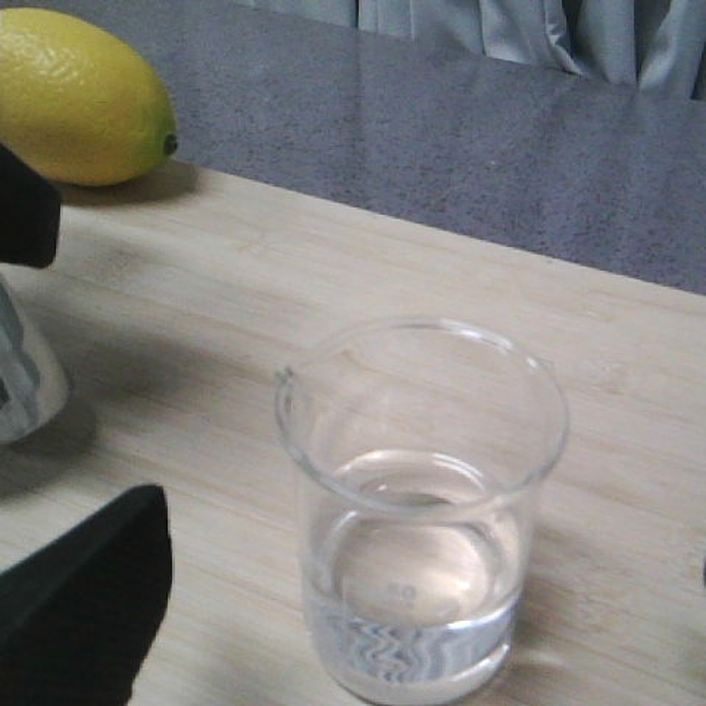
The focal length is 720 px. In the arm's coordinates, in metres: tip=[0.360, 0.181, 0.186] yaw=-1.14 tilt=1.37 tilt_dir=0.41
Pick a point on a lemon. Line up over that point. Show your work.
Lemon: pixel (72, 99)
Spot straight below the gripper: (446, 687)
Error right in the picture: about -0.135 m
Error up in the picture: about 0.190 m
Picture right, in the arm's axes = (cos(yaw), sin(yaw)) = (cos(-1.14), sin(-1.14)) = (0.418, -0.909)
Picture up, in the arm's axes = (-sin(yaw), cos(yaw)) = (0.909, 0.418)
Move = error right * picture right + error up * picture up = -0.135 * (0.418, -0.909) + 0.190 * (0.909, 0.418) = (0.116, 0.202) m
New position = tip + move = (0.360, 0.181) + (0.116, 0.202) = (0.476, 0.383) m
Length of the move = sqrt(0.116^2 + 0.202^2) = 0.233 m
Already lined up (within 0.02 m)? 0.233 >= 0.02, so no
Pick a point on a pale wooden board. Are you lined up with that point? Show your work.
Pale wooden board: pixel (190, 283)
Spot straight below the gripper: (446, 687)
Error right in the picture: about -0.086 m
Error up in the picture: about 0.140 m
Picture right, in the arm's axes = (cos(yaw), sin(yaw)) = (cos(-1.14), sin(-1.14)) = (0.418, -0.909)
Picture up, in the arm's axes = (-sin(yaw), cos(yaw)) = (0.909, 0.418)
Move = error right * picture right + error up * picture up = -0.086 * (0.418, -0.909) + 0.140 * (0.909, 0.418) = (0.091, 0.137) m
New position = tip + move = (0.360, 0.181) + (0.091, 0.137) = (0.451, 0.318) m
Length of the move = sqrt(0.091^2 + 0.137^2) = 0.164 m
Lined up (within 0.02 m)? 0.164 >= 0.02, so no
